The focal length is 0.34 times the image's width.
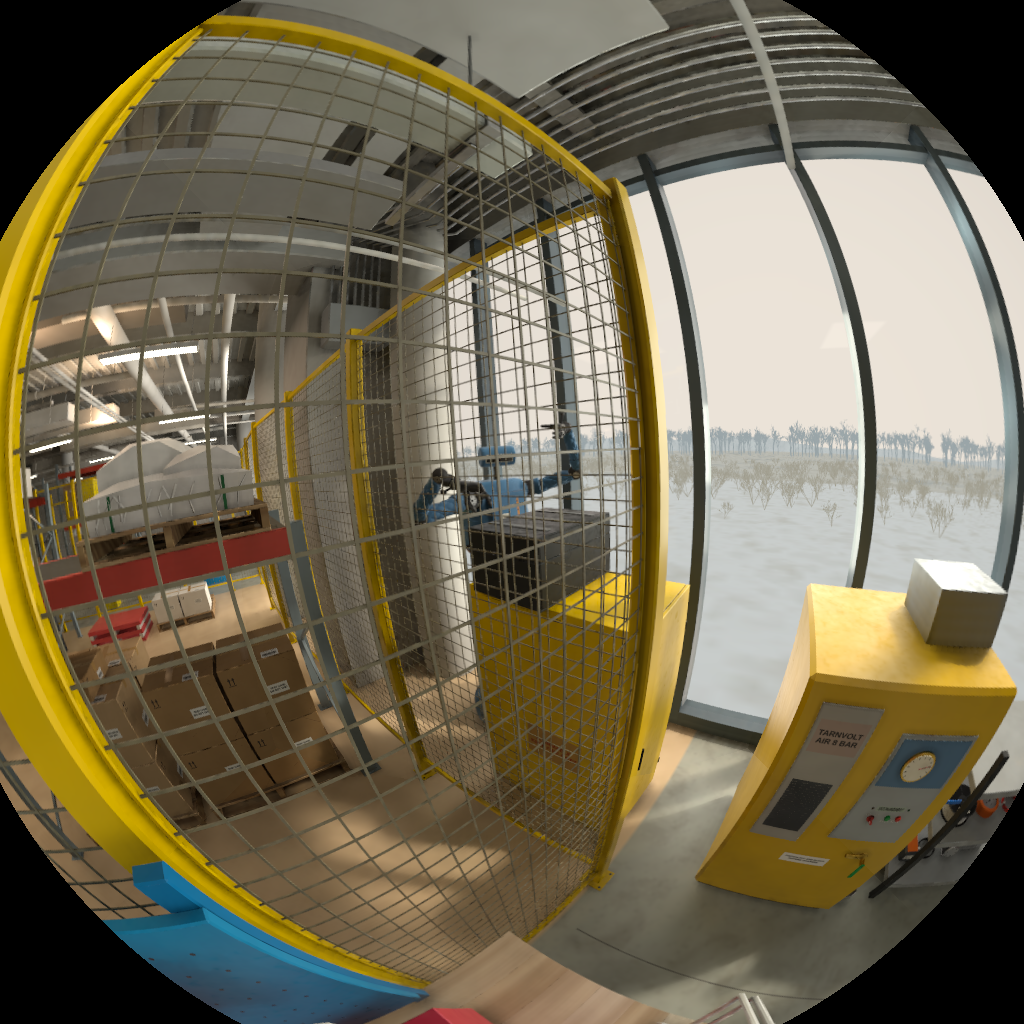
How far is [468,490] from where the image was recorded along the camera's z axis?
58.50 inches

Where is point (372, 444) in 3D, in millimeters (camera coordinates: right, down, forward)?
(-1100, -532, 2570)

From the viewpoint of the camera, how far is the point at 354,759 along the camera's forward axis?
173.8cm

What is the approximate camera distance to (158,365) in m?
4.143

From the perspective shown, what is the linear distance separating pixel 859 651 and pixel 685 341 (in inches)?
63.87

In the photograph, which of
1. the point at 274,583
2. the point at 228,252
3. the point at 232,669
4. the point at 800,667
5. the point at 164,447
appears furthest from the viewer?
the point at 274,583

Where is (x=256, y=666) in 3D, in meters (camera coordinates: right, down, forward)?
(-0.181, 0.109, 0.184)

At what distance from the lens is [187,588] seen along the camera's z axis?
3480mm

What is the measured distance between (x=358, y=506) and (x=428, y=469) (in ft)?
3.594

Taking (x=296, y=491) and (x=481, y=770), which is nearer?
(x=481, y=770)

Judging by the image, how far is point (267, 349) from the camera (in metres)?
3.272

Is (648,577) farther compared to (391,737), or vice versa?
(391,737)

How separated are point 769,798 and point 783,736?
0.248 metres

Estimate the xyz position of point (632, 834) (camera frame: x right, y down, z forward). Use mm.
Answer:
(606, 1621, 1146)

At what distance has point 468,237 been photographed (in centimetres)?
244.3

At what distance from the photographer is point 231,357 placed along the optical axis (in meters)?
5.410

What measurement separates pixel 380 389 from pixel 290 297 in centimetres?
162.0

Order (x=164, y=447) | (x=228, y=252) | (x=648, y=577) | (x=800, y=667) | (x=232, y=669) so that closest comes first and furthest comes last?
(x=648, y=577) < (x=800, y=667) < (x=164, y=447) < (x=232, y=669) < (x=228, y=252)

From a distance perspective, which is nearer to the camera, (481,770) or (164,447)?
(164,447)

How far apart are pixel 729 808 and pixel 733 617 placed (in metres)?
3.169

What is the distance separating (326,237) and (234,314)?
3654mm

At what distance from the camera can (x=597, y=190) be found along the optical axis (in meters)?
0.483

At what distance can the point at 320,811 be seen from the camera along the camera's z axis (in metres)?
1.260
